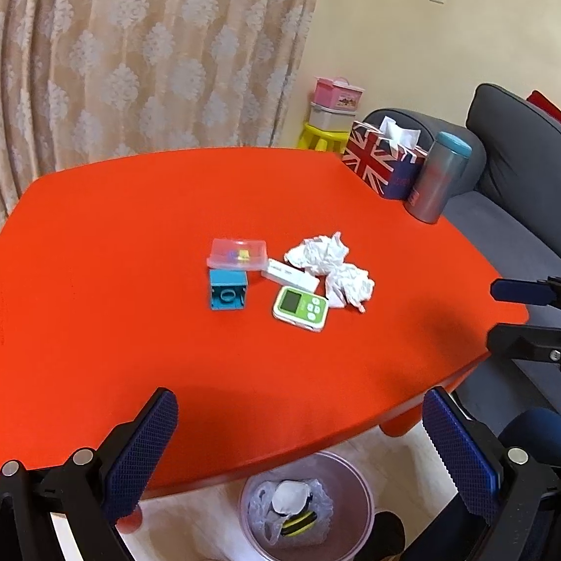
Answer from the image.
Q1. Which of these two is further from the camera: the white stick at <290, 275>, the blue block at <226, 296>?
A1. The white stick.

Q2. Which of these two is further from the camera: the red table at <110, 320>, the flag tissue box at <380, 165>?
A2. The flag tissue box.

Q3. Which of these two is further from the camera: the grey sofa at <543, 182>, the green timer at <301, 309>?
A3. The grey sofa.

Q4. How much is the width of the green timer at <301, 309>? Roughly is fine. Write numbers in words.
A4. Five centimetres.

